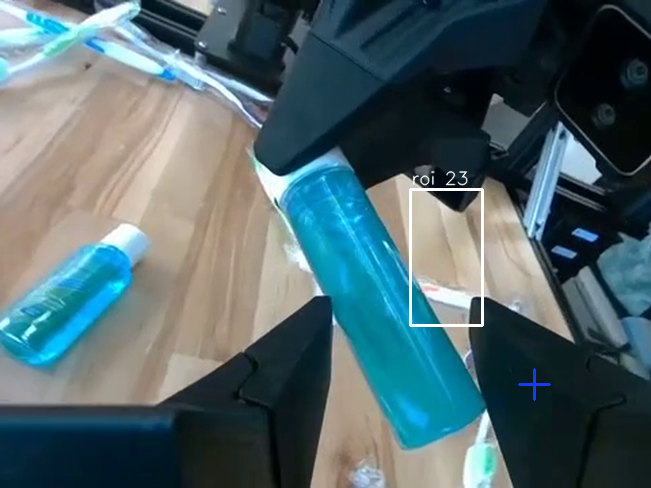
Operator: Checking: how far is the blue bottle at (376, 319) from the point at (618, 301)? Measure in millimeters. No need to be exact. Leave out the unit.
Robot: 2784
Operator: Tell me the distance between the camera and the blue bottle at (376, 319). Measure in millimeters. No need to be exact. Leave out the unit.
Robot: 110
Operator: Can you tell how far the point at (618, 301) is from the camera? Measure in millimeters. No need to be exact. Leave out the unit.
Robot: 2337
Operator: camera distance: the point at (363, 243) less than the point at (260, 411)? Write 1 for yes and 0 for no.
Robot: 0
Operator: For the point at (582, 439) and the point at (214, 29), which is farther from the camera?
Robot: point at (214, 29)
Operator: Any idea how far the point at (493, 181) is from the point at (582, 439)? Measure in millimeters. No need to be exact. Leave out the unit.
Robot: 624
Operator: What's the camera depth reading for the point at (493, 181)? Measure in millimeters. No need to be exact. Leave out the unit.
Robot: 632
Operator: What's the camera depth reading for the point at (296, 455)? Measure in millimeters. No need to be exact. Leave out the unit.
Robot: 73
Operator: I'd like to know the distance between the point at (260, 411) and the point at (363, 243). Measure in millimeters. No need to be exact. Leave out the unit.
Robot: 61
